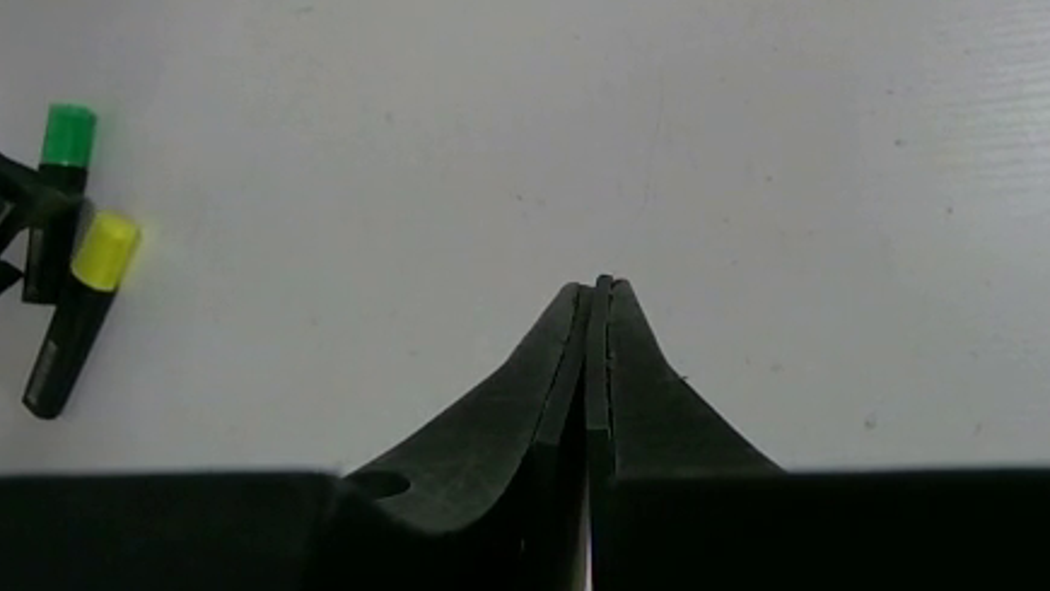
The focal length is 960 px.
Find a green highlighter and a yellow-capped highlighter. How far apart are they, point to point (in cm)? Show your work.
Green highlighter: at (73, 124), depth ≈ 48.7 cm
Yellow-capped highlighter: at (109, 242), depth ≈ 45.8 cm
Gap in the image plane ≈ 6.9 cm
Depth gap = 48.7 − 45.8 = 2.9 cm
Total distance = √(gap in the image plane² + depth gap²) = √(6.9² + 2.9²) = 7.5 cm
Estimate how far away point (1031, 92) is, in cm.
29.8
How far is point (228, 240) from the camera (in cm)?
44.2
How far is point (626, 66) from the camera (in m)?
0.36
